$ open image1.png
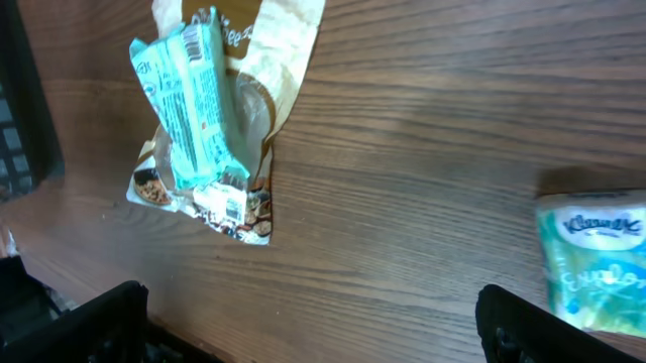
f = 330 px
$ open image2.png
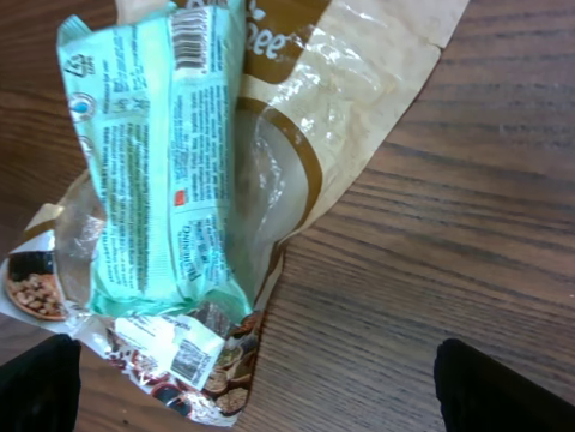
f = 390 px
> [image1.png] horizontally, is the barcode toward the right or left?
left
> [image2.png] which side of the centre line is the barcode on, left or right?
left
